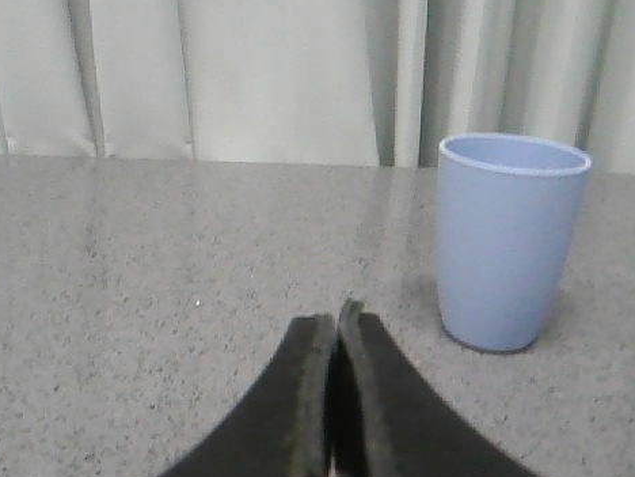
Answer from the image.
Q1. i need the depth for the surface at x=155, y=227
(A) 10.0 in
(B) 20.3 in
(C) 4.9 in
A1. B

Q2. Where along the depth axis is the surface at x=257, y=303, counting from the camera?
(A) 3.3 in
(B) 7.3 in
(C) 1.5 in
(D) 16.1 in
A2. D

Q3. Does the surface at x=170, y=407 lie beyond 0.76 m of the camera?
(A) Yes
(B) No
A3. B

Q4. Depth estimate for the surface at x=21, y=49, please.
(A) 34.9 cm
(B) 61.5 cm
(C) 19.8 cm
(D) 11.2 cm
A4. B

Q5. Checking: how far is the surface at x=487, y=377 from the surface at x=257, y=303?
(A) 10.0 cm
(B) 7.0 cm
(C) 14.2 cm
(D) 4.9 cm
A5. C

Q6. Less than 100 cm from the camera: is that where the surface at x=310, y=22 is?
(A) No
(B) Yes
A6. B

